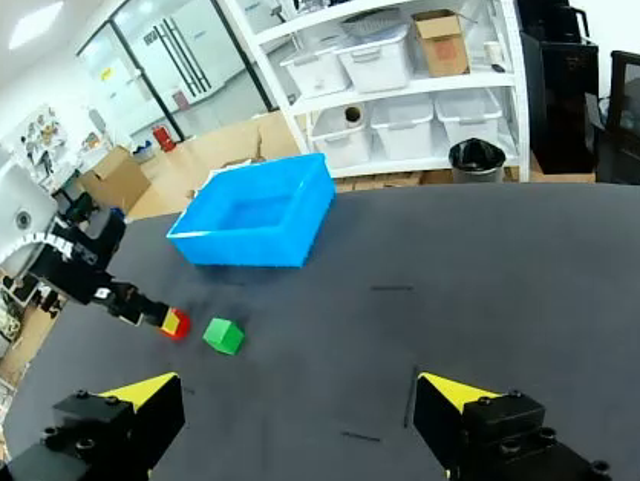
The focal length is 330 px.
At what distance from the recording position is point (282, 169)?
1.673 feet

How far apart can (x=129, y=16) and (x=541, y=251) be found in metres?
4.632

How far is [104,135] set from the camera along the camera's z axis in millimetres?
3888

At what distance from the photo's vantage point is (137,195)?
3186 mm

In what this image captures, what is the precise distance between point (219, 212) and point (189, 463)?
422 mm

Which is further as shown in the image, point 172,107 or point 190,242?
point 172,107

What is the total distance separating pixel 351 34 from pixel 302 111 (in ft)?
1.555

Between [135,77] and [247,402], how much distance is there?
4.644 meters

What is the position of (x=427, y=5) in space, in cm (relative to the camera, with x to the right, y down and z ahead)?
(55.3, -121.8, 127.1)

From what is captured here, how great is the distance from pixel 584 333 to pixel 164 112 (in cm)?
464.9

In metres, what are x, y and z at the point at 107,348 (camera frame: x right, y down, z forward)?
(-0.357, 0.175, 0.438)

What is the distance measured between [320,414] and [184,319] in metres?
0.241

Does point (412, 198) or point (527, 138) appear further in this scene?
point (527, 138)

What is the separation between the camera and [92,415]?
63 mm

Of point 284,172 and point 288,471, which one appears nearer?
point 288,471

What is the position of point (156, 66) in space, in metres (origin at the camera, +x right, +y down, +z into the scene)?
(-2.053, -2.281, 3.347)

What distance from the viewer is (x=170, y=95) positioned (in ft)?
11.979

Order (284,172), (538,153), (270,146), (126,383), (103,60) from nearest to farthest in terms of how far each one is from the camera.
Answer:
1. (126,383)
2. (284,172)
3. (538,153)
4. (270,146)
5. (103,60)

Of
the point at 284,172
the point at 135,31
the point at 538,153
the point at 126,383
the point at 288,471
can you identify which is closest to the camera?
the point at 288,471

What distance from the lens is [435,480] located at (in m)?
0.187

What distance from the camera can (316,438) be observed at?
248 millimetres

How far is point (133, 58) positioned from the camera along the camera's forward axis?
325.4 centimetres

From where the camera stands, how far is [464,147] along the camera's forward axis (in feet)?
4.283
